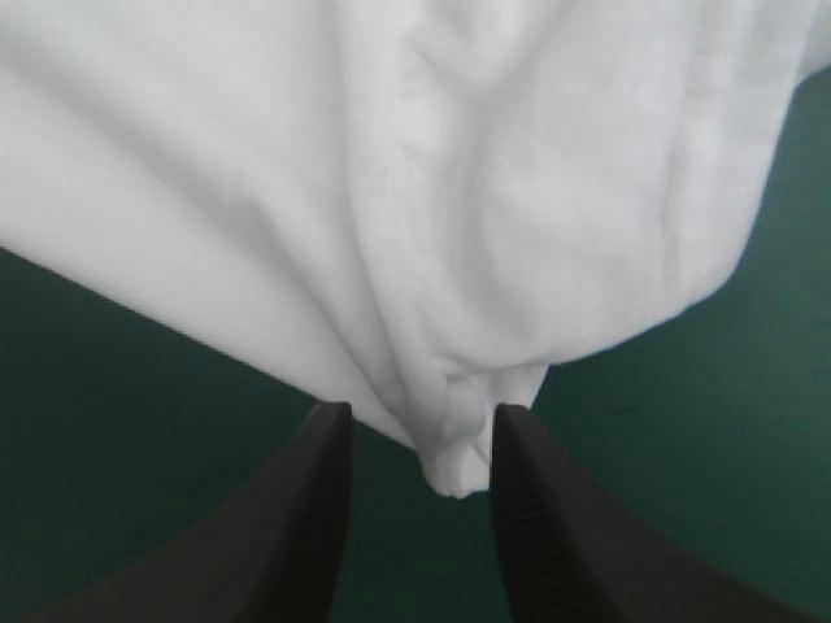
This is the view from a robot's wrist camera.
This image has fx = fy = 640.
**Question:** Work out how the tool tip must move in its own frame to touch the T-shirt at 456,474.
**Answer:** Right 0.4 in, down 1.6 in and forward 1.8 in

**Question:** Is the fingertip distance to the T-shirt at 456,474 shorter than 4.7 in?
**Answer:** Yep

